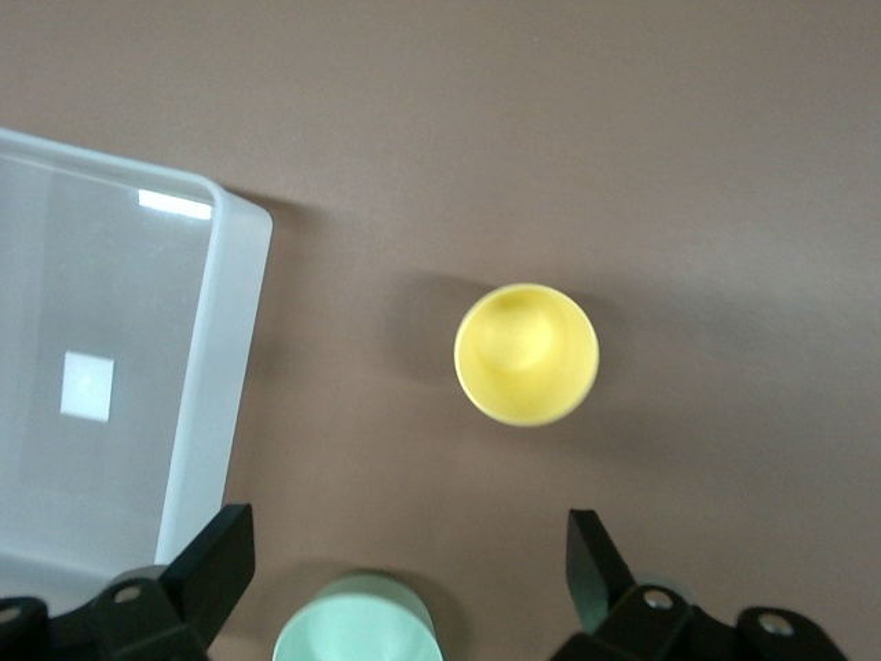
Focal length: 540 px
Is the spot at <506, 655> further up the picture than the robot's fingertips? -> No.
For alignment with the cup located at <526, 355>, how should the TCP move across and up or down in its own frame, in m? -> The in-plane displacement from the gripper axis to the cup located at <526, 355> amounts to 0.066 metres right and 0.031 metres up.
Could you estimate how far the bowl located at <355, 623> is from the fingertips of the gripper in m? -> Right now, the bowl located at <355, 623> is 0.288 metres from the gripper tips.
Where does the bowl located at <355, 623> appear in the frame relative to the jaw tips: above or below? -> The bowl located at <355, 623> appears below the jaw tips in the frame.
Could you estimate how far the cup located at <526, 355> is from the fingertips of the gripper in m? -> Right now, the cup located at <526, 355> is 0.219 metres from the gripper tips.
